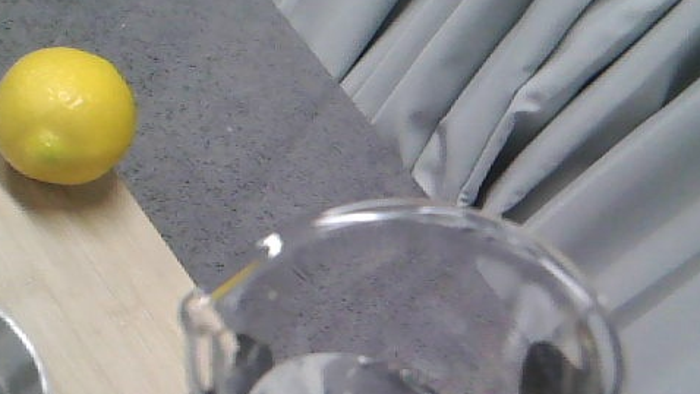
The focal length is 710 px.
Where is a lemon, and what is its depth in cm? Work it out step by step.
Pixel: (63, 113)
Endpoints: (47, 180), (79, 51)
Size in the image = √((79 - 47)² + (180 - 51)²) = 133 px
Real size ≈ 6.7 cm
Distance from the camera = focal length × real size / size in the image = 710 × 6.7 / 133 = 35.8 cm
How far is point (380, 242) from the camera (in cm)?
9.7
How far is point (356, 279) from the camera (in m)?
0.103
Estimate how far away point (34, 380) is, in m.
0.309
